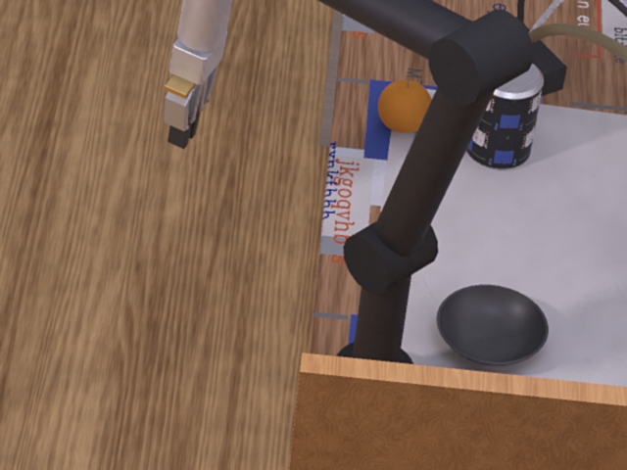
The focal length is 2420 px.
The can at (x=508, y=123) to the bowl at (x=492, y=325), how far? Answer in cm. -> Roughly 26 cm in a straight line.
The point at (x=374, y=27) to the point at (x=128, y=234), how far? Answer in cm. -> Roughly 159 cm in a straight line.
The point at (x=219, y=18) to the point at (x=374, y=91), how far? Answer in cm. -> Roughly 45 cm in a straight line.
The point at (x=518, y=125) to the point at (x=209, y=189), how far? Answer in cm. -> Roughly 119 cm in a straight line.
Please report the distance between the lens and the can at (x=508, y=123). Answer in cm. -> 263 cm from the camera.
